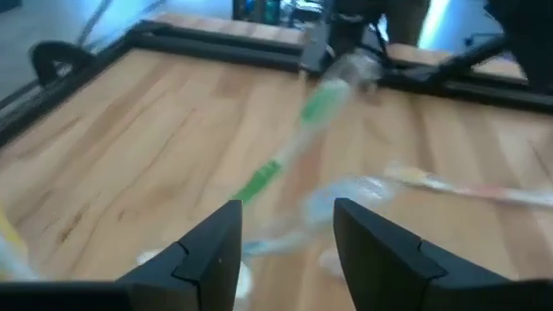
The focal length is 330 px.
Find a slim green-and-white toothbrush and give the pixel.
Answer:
[292, 147]

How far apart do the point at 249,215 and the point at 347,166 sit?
0.133 meters

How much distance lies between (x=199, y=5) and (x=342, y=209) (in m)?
3.453

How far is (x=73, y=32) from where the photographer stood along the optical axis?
8.281 feet

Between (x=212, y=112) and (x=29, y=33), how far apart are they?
9.429 feet

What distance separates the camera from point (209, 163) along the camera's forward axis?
36.9cm

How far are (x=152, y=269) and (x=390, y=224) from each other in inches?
2.31

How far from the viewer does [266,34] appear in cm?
64.4

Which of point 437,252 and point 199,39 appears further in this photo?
point 199,39

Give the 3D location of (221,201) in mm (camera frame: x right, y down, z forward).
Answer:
(-56, 46, 329)

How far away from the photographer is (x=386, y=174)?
378 millimetres

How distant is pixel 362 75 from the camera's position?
0.515 metres

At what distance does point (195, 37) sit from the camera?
1.942 feet

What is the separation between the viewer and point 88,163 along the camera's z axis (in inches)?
13.91

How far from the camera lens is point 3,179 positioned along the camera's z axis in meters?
0.325

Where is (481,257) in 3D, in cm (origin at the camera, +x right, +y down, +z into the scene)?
(18.5, 9.3, 30.6)

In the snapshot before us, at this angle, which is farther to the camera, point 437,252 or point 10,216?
point 10,216
